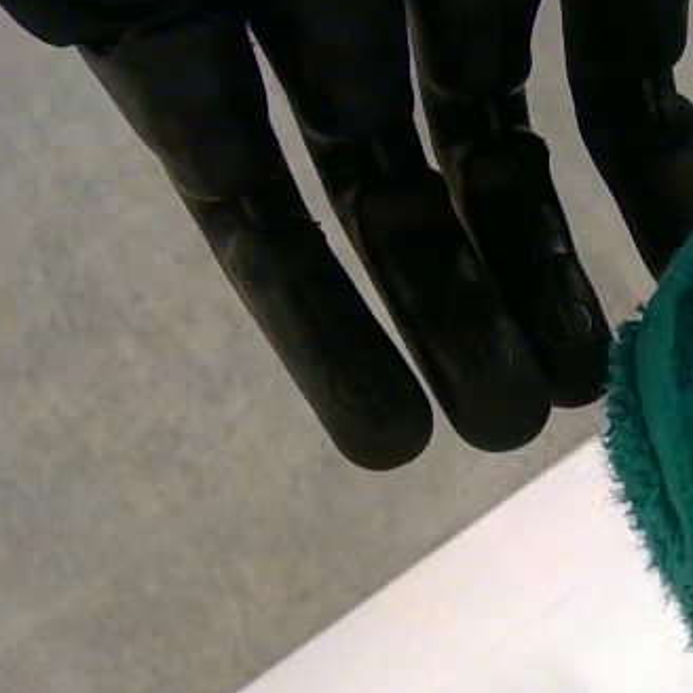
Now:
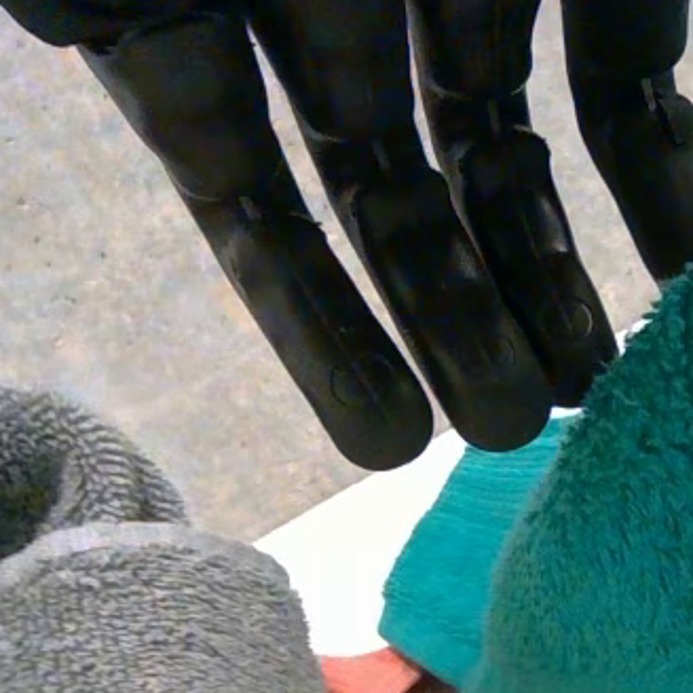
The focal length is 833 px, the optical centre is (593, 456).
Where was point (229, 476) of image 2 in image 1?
[142, 667]
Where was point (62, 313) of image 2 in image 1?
out of view
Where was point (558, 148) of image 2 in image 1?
hidden
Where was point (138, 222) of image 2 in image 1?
[23, 416]
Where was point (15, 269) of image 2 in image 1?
out of view
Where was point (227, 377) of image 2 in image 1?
[133, 565]
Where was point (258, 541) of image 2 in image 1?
out of view
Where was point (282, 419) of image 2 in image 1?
[197, 601]
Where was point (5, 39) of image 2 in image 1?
out of view
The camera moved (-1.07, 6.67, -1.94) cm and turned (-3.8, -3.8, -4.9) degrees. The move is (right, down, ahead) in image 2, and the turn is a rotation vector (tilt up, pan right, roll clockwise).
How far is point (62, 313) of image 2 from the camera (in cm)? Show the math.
In image 1: out of view, so can't triangulate
Depth: about 53.5 cm
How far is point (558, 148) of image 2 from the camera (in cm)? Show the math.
In image 1: hidden, so can't triangulate
Depth: about 61.8 cm
